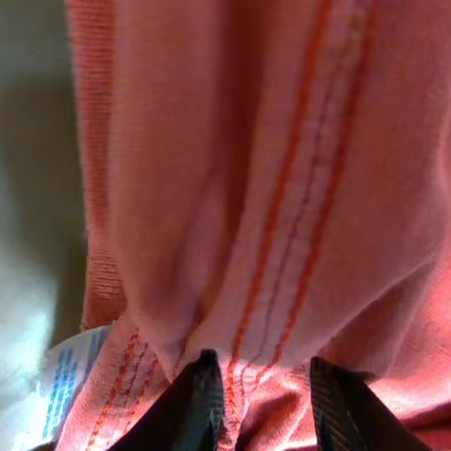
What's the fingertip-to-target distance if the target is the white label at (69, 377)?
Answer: 4.3 centimetres
